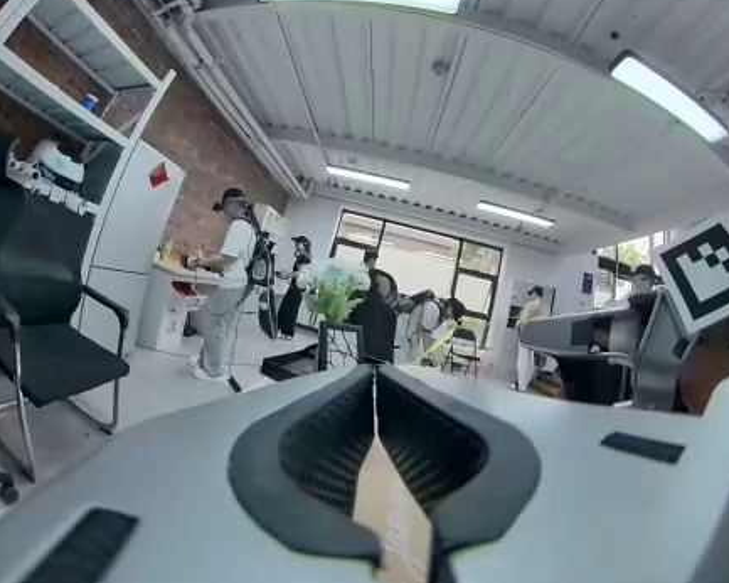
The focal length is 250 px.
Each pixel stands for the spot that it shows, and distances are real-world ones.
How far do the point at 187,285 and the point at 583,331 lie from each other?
264.5cm

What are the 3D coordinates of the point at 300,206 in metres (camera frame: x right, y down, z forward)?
(-1.241, -1.602, 4.596)

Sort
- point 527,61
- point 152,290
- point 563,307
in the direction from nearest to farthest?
point 527,61, point 152,290, point 563,307

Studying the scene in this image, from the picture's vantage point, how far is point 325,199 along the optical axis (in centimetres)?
458.6

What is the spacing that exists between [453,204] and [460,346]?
8.372ft

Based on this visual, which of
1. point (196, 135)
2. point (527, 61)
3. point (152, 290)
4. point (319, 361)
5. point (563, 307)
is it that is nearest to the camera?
point (319, 361)

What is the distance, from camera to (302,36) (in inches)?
56.44

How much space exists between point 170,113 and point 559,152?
157.02 inches

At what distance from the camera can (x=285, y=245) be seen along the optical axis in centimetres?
454.6

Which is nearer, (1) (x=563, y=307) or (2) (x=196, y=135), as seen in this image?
(2) (x=196, y=135)

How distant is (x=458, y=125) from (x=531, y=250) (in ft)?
10.86

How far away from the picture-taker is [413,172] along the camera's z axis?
341.1 cm

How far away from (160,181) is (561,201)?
4.36 metres

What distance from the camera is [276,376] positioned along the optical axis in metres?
0.53

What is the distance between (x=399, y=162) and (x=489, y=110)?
1.30 metres

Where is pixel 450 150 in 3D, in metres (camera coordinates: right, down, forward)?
(1.050, -1.680, 2.668)

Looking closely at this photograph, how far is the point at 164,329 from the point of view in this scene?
1.92m

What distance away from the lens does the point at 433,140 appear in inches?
100.60

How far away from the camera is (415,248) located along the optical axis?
184.79 inches

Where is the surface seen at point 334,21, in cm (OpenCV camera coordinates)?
(-25.3, -200.2, 125.2)

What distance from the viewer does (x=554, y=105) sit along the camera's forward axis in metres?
1.48

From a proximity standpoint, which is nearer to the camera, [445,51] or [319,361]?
[319,361]

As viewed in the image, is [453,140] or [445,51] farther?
[453,140]
